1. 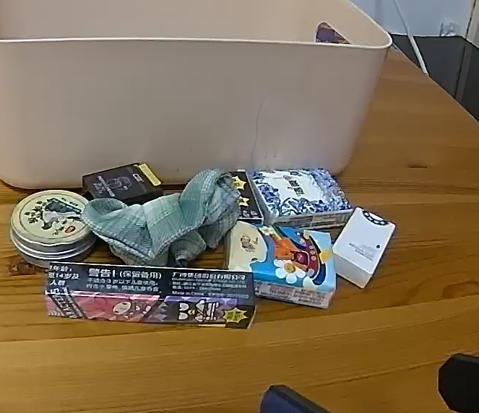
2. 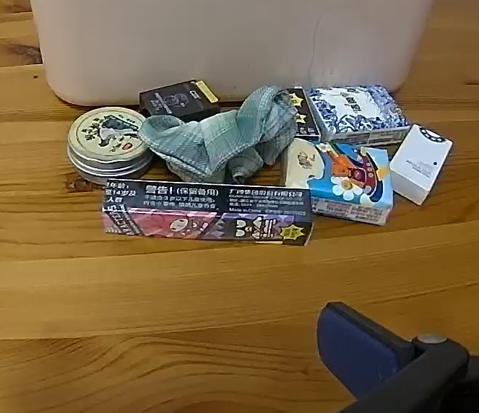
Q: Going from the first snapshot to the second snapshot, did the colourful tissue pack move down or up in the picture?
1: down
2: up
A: 2: up
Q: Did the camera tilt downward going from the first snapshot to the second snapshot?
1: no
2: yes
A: 2: yes
